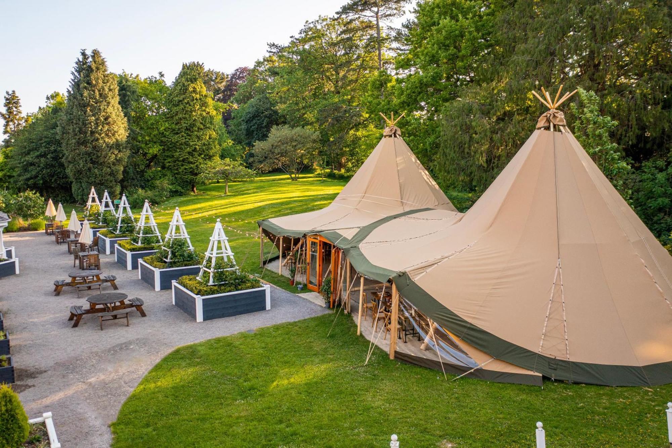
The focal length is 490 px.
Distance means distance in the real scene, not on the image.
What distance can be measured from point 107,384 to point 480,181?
13.4 m

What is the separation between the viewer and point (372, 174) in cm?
1440

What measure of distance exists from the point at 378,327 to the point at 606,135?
7.19 m

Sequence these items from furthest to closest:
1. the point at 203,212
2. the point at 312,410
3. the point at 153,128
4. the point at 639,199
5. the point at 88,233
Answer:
the point at 153,128 → the point at 203,212 → the point at 88,233 → the point at 639,199 → the point at 312,410

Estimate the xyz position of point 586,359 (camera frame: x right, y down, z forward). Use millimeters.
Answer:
(3656, 1976, 7184)

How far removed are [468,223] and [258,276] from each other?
25.5 feet

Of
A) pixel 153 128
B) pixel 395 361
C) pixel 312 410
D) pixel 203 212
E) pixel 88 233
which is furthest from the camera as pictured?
pixel 153 128

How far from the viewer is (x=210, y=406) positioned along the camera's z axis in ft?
22.6

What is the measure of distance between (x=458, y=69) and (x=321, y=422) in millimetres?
16277

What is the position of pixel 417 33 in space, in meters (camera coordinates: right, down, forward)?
(3.50, -8.16, 21.08)

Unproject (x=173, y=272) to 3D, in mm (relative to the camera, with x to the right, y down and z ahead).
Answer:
(-4535, 1355, 13758)

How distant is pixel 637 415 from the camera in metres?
6.34

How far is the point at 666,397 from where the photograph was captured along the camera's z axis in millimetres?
6789

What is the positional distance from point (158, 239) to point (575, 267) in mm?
14116

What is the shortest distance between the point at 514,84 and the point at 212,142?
24131 mm

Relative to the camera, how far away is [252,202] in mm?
29234

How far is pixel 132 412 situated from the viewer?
22.1ft

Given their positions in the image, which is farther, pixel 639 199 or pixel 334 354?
pixel 639 199

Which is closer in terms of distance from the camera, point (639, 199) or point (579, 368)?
point (579, 368)

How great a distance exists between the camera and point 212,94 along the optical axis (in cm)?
3916

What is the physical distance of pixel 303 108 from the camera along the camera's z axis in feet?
129

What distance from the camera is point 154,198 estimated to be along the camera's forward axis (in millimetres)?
32250
